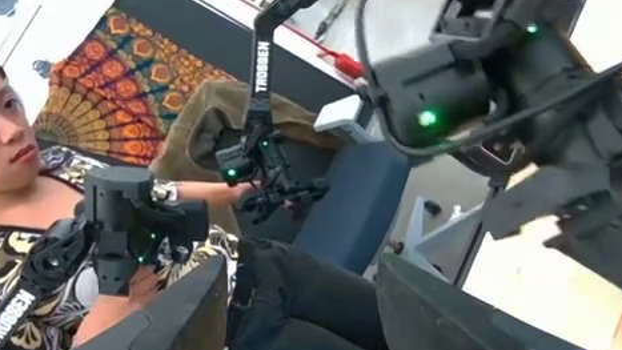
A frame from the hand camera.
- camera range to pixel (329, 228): 140.3 centimeters.
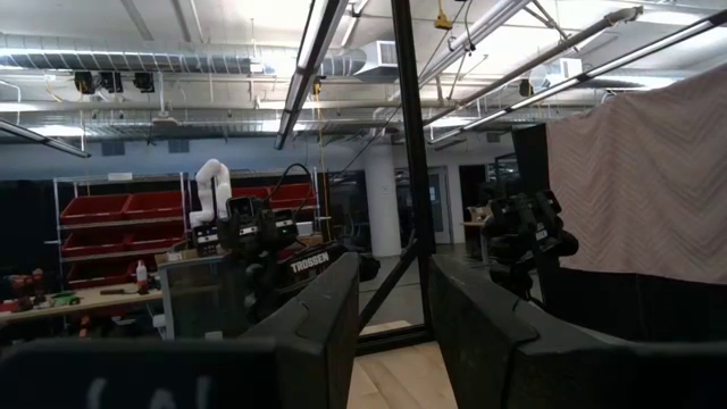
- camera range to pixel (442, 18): 184.7 centimeters.
